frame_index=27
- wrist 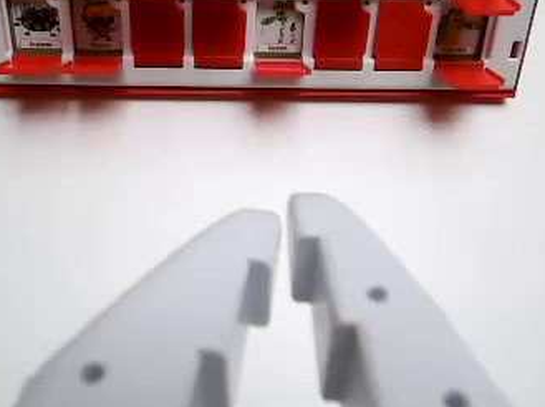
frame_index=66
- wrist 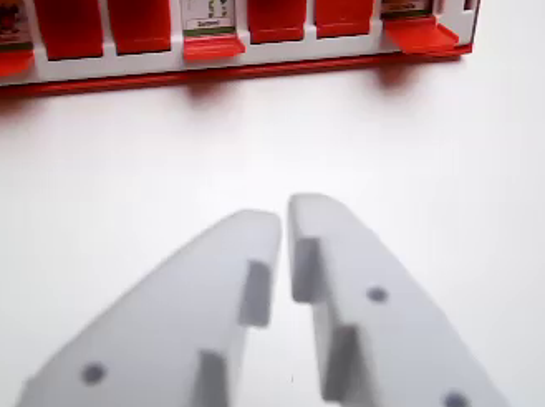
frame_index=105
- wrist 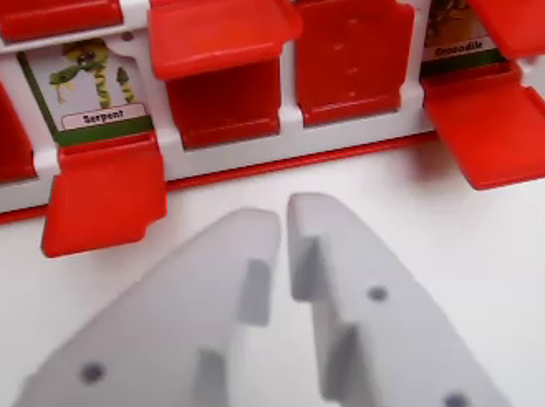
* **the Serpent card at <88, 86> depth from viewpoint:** 13.5 centimeters
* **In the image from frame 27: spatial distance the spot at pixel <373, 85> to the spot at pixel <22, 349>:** 21.4 centimeters
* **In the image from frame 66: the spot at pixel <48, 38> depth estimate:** 24.8 centimeters
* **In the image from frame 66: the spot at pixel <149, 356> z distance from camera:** 6.7 centimeters
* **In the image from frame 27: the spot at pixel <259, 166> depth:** 29.5 centimeters
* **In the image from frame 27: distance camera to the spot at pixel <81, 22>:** 28.1 centimeters
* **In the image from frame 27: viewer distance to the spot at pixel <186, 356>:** 6.8 centimeters
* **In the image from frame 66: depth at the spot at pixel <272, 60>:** 27.1 centimeters
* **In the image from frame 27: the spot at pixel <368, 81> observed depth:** 30.5 centimeters
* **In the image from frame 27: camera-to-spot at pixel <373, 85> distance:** 30.6 centimeters
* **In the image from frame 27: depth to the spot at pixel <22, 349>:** 24.9 centimeters
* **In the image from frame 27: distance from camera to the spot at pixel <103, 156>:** 28.9 centimeters
